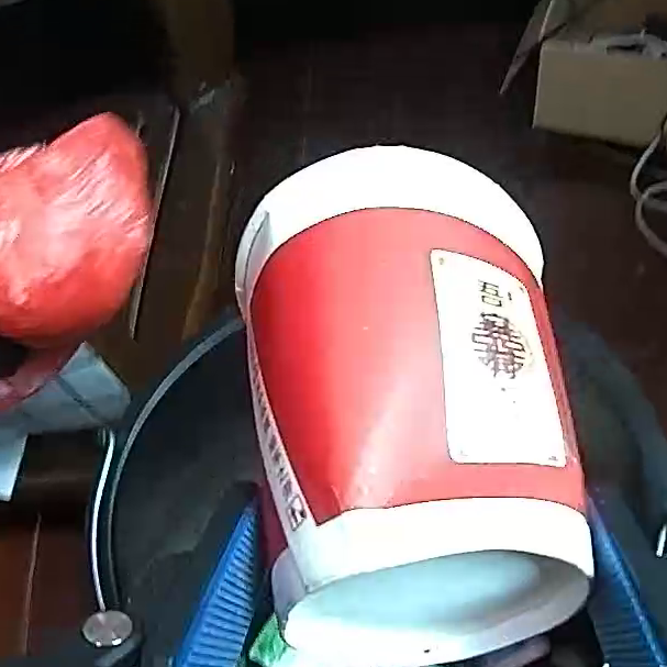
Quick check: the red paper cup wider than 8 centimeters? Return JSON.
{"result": false}
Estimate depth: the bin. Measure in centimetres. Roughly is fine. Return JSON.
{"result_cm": 29}
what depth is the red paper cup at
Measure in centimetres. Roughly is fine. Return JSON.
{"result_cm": 10}
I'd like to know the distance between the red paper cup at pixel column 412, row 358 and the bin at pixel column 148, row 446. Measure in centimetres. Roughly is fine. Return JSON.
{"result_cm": 23}
